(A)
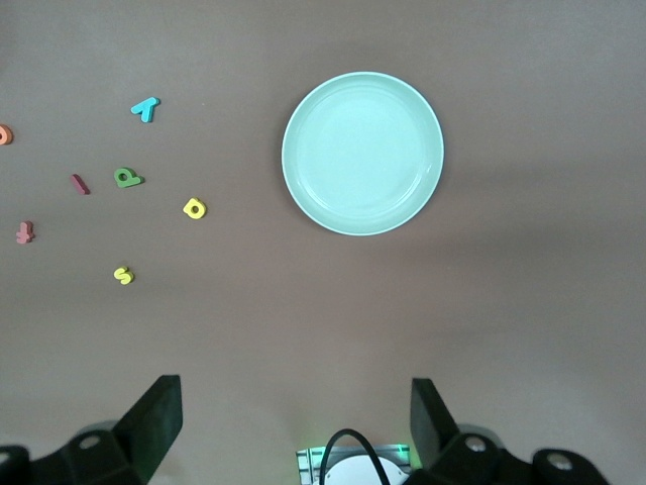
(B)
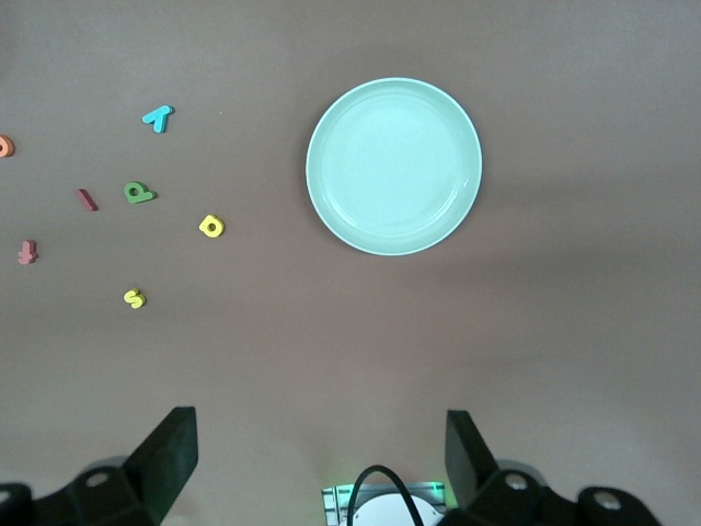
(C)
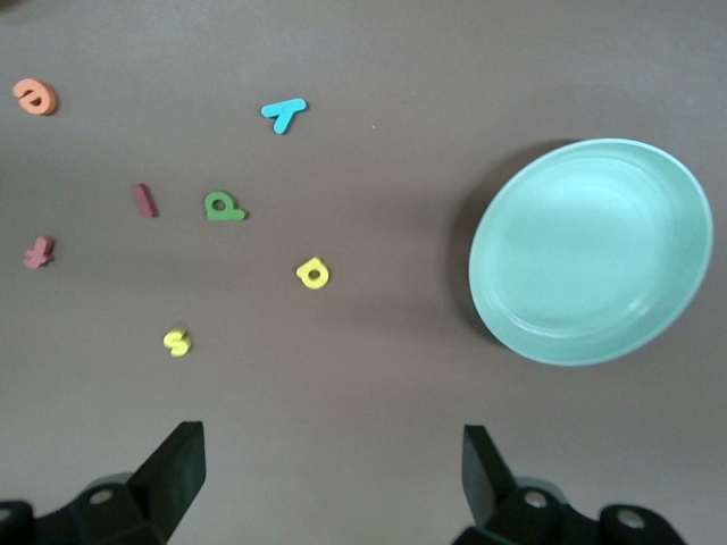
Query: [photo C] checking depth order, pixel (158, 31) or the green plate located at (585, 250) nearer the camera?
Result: pixel (158, 31)
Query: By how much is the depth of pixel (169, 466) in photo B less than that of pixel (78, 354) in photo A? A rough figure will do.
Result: 49 cm
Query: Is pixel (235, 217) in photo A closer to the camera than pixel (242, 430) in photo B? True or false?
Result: true
